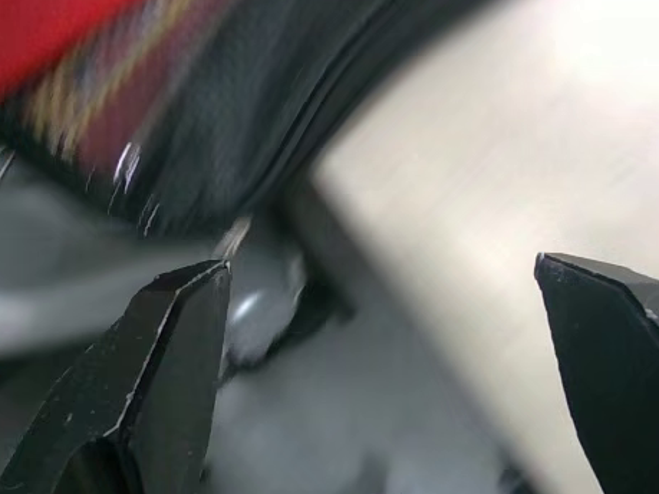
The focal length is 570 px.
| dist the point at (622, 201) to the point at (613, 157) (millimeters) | 13 |
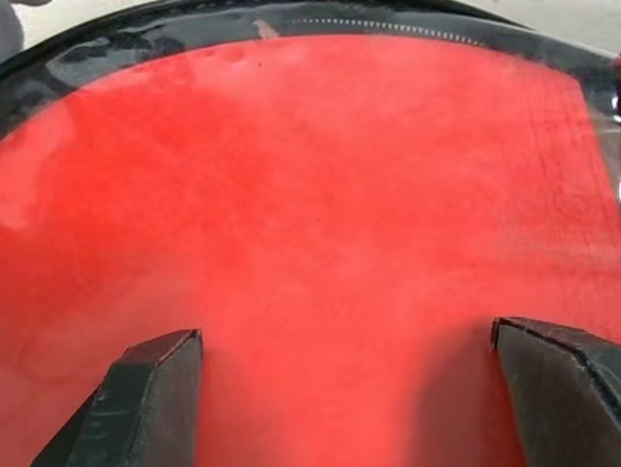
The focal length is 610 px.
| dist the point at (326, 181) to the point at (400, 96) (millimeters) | 30 |
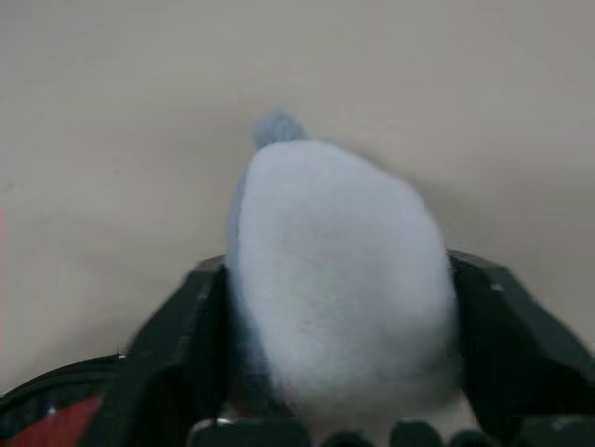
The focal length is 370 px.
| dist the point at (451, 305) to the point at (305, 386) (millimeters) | 36 |
